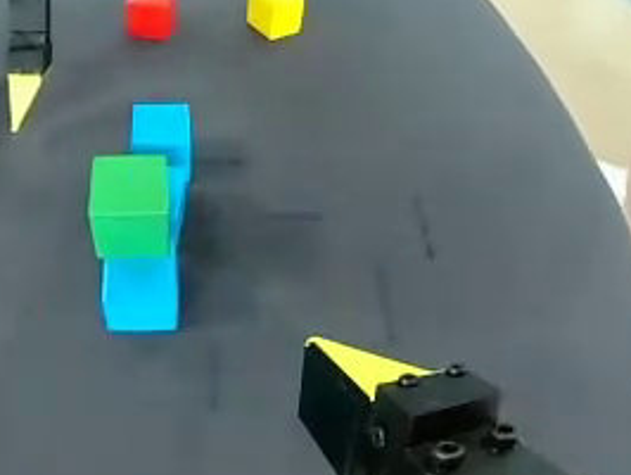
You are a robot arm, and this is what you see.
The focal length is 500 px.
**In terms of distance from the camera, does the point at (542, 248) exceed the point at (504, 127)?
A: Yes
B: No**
B

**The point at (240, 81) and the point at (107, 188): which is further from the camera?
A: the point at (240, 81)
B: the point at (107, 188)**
A

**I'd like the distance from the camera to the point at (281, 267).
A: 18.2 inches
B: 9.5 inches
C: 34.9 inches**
B

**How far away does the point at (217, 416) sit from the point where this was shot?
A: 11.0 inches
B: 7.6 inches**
B

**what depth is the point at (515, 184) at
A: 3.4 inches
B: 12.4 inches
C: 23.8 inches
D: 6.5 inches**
B

